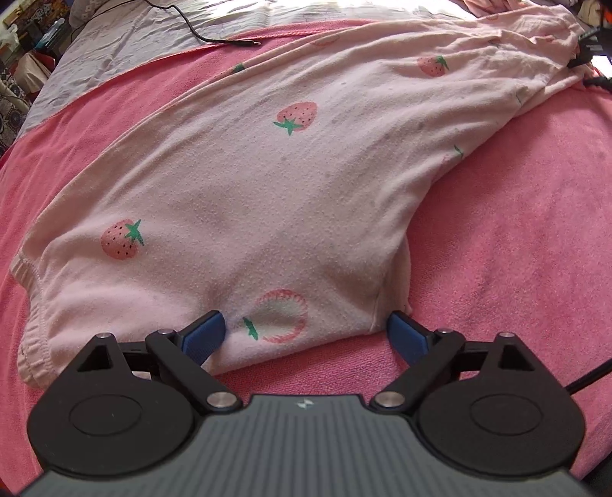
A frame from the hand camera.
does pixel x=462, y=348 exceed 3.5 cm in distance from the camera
yep

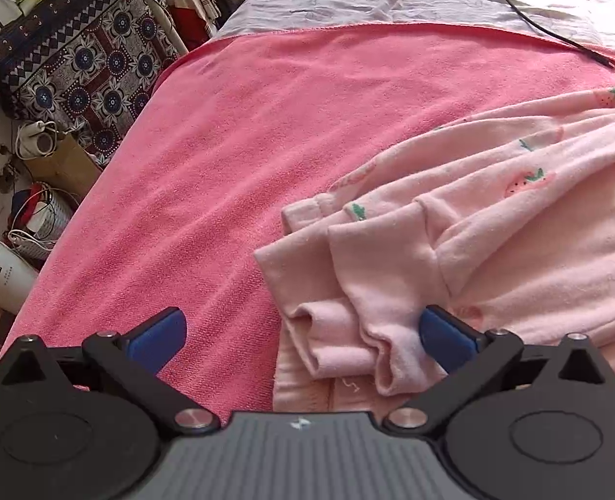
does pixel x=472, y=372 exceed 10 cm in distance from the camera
nope

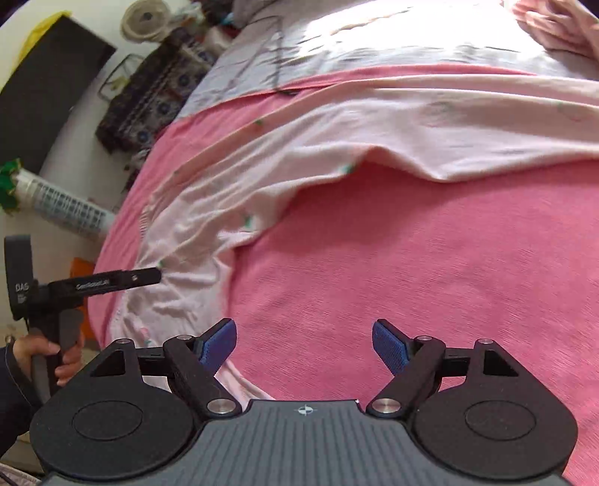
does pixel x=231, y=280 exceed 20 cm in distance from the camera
yep

